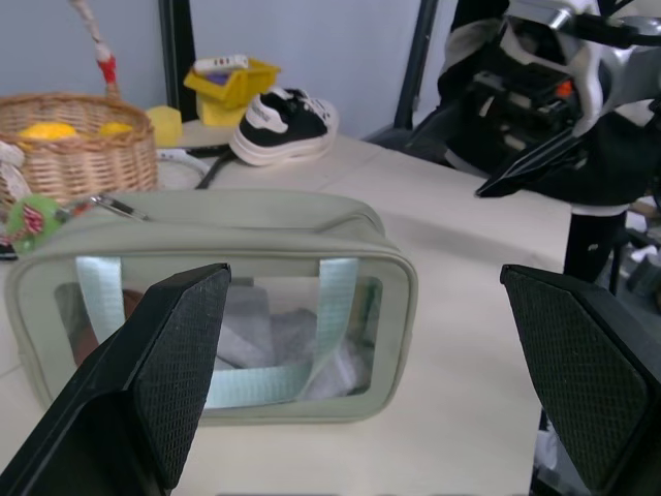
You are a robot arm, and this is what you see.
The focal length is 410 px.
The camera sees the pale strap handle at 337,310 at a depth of 10.2 inches.
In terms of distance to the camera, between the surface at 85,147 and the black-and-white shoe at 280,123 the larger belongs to the black-and-white shoe at 280,123.
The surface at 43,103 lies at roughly 21.0 inches from the camera.
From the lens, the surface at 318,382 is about 11.9 inches away.
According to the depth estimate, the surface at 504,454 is 12.2 inches from the camera.
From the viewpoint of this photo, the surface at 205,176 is 24.7 inches away.
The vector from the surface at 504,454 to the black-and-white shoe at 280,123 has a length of 21.6 inches.
